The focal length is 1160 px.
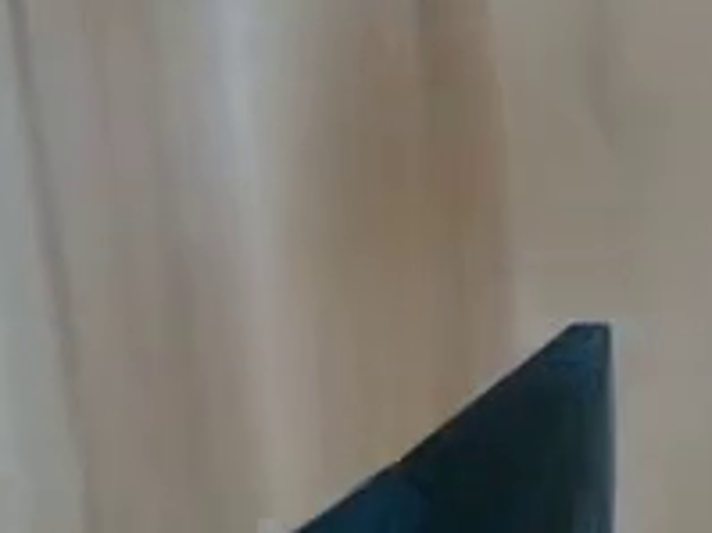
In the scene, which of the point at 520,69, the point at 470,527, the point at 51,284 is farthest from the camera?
the point at 51,284

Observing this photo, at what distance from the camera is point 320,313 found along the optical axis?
0.211 m

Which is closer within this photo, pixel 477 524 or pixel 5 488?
pixel 477 524

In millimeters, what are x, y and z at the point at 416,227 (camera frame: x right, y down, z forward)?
(11, -7, 205)

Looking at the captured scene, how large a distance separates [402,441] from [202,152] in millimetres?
61

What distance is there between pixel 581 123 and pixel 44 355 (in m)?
0.100

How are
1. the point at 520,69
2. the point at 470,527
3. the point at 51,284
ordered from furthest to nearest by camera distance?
the point at 51,284
the point at 520,69
the point at 470,527

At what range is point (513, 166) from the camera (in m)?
0.200

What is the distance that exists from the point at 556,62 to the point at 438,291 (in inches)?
1.77

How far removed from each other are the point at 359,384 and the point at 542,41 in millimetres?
68

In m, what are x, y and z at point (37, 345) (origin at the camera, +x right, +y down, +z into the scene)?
(-0.052, 0.013, 0.220)

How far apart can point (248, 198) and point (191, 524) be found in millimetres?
60

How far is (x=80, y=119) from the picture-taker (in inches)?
8.25

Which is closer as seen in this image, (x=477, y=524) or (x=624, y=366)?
(x=477, y=524)

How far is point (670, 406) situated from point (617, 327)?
1.8 centimetres

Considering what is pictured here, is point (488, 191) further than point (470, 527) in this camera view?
Yes

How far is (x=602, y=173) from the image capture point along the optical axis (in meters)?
0.198

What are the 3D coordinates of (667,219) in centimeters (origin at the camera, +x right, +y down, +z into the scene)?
(5.4, -0.8, 19.8)

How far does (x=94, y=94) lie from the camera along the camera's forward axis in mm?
208

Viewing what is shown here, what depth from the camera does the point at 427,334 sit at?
0.209 m

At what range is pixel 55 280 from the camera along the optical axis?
217 millimetres

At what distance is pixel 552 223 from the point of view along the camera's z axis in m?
0.201

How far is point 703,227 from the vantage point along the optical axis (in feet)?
0.647
